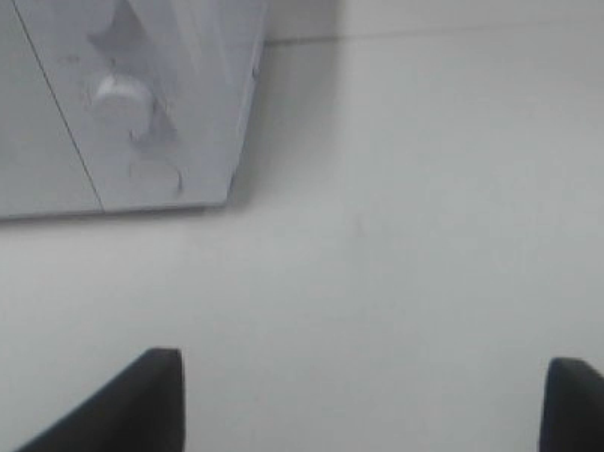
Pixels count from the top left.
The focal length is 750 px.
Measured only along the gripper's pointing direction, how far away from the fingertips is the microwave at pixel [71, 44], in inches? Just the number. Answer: 14.6
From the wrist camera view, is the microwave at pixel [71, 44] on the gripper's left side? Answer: Yes
